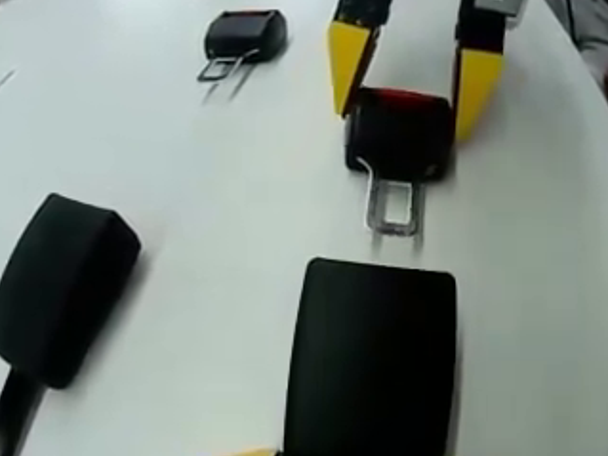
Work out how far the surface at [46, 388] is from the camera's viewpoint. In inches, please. The camera is 5.5 in from the surface at [46, 388].
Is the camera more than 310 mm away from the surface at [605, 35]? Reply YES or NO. YES.
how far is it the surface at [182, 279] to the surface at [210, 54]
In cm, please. approx 17.8 cm
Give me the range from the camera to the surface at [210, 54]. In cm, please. It's 26.7 cm away.
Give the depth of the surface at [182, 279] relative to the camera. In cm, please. I'd say 16.6 cm.
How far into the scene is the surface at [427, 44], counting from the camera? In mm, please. Its depth is about 272 mm.
